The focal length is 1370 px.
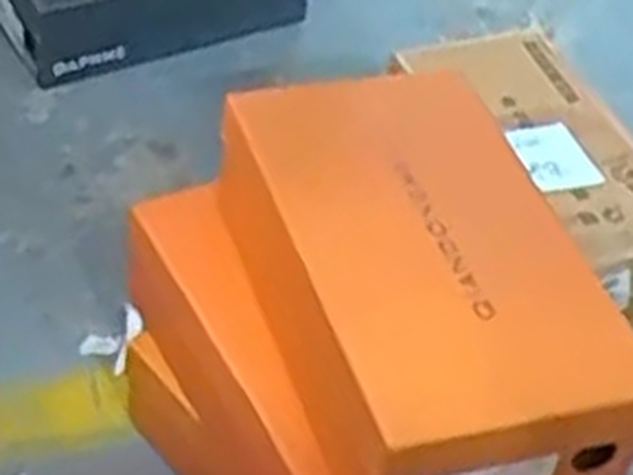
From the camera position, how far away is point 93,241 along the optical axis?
1128 mm

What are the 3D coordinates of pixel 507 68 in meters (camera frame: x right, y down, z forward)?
(0.169, -0.150, 1.224)

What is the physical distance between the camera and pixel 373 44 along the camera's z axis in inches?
57.60

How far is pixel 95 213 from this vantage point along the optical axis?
1.167 metres

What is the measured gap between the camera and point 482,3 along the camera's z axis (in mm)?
1485

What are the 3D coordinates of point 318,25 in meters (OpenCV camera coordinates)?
(0.002, -0.219, 1.406)

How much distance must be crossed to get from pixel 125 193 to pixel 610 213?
0.407 m

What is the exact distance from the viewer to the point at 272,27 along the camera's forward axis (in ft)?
4.507

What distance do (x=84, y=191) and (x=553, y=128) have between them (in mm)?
410

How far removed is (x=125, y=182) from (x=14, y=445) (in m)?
0.284

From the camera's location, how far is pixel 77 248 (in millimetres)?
1123

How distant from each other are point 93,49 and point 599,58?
54.2 centimetres

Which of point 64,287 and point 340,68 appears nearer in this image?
point 64,287

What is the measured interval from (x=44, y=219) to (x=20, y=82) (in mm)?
205

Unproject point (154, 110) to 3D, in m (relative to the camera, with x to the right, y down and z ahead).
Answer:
(-0.159, -0.125, 1.335)

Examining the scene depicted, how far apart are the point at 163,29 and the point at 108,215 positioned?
226 millimetres

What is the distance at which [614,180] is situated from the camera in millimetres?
1151

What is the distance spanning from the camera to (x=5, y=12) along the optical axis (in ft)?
4.308

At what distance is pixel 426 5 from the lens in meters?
1.490
